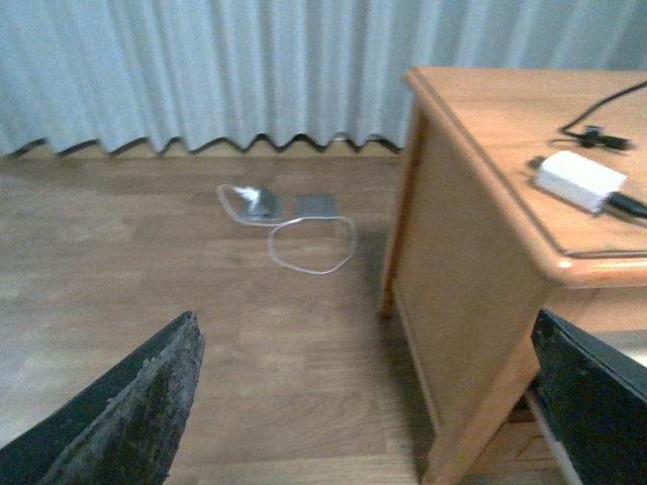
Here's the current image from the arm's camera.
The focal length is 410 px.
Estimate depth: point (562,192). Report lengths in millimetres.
Looks like 318 mm.
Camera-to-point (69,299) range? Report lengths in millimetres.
It's 942 mm away.
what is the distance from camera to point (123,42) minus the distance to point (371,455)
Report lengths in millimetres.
Point (123,42) is 569 mm farther back.
